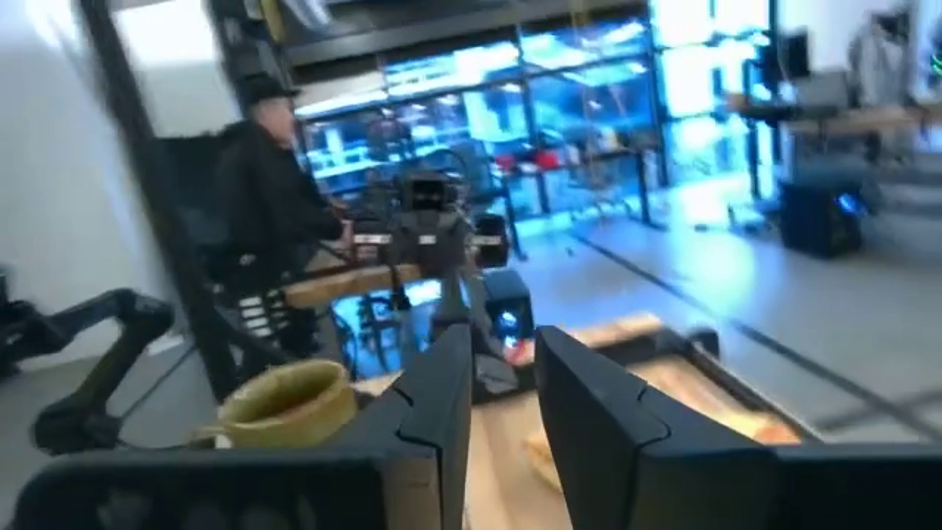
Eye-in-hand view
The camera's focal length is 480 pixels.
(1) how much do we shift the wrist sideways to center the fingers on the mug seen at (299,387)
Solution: left: 16.6 cm
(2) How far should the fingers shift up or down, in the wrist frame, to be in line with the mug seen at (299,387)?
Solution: down: 20.0 cm
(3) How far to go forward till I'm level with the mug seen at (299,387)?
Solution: 27.0 cm
